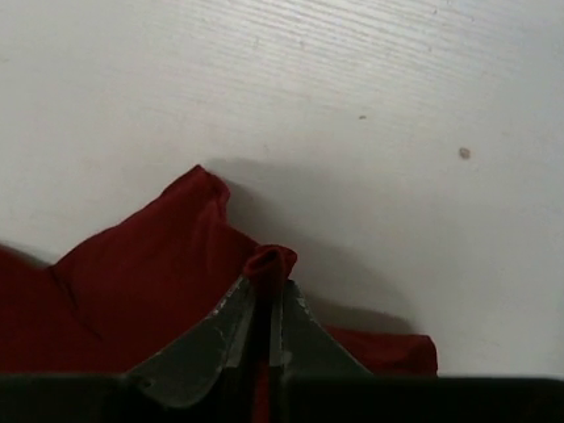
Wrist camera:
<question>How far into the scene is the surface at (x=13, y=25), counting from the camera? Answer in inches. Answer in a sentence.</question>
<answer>The distance between the lens and the surface at (x=13, y=25) is 10.7 in.</answer>
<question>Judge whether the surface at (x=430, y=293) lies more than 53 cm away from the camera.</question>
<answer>no</answer>
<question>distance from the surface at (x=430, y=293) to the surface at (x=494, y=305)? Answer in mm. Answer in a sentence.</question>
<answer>Going straight from the surface at (x=430, y=293) to the surface at (x=494, y=305) covers 36 mm.</answer>
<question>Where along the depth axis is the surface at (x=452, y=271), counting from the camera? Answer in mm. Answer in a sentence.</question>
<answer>The surface at (x=452, y=271) lies at roughly 277 mm from the camera.</answer>
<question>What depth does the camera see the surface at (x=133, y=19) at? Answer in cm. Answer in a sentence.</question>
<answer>The surface at (x=133, y=19) lies at roughly 26.7 cm from the camera.</answer>
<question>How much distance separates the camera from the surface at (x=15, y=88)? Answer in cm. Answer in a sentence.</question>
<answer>The surface at (x=15, y=88) is at a depth of 27.7 cm.</answer>
